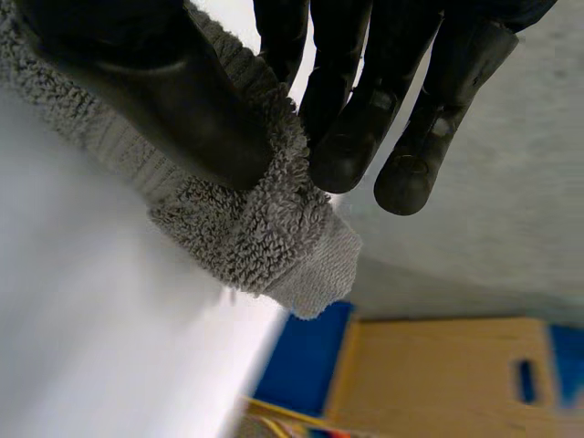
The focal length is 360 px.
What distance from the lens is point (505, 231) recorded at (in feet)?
2.236

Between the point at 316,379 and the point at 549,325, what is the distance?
529 mm

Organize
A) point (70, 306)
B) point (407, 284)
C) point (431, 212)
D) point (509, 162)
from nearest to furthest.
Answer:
point (70, 306), point (509, 162), point (431, 212), point (407, 284)

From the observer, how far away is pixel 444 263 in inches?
30.69

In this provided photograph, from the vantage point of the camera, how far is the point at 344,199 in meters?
0.775

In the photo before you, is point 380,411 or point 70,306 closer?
point 70,306

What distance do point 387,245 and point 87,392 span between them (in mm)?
692

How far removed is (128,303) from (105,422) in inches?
2.87

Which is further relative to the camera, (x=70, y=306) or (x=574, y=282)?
(x=574, y=282)

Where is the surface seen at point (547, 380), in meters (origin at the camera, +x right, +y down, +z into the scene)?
(0.479, 0.304, 0.660)

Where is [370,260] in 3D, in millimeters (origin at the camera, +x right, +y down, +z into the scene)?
(195, 106, 854)

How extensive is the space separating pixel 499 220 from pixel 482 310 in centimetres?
26.6

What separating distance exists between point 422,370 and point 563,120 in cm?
56.1

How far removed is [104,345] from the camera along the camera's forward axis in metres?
0.213

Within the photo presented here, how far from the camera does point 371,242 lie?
32.25 inches

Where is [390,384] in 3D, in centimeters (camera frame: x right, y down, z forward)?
(22.8, 37.9, 80.3)

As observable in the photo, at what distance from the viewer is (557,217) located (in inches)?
24.79

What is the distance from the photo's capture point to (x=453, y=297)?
83.1cm

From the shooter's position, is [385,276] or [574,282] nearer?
[574,282]

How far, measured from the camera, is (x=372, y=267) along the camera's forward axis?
86.8 cm

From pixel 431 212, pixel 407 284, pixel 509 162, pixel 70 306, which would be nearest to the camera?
pixel 70 306

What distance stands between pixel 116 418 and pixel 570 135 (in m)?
0.676

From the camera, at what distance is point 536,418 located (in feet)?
2.034
